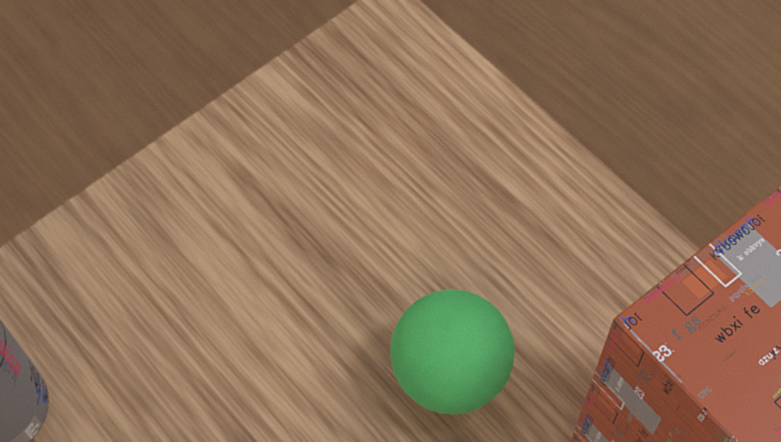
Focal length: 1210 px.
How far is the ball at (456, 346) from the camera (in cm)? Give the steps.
Real span ≈ 5.5 cm
Edge pixels: (408, 395), (496, 307)
Span in the image = √((496 − 408)² + (395 − 307)²) = 124 px
Depth = focal length × real span / span in the image = 1210 × 5.5 / 124 = 53.7 cm
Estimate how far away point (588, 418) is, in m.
0.484
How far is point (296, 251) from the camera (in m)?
0.611
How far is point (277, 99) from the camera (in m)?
0.655
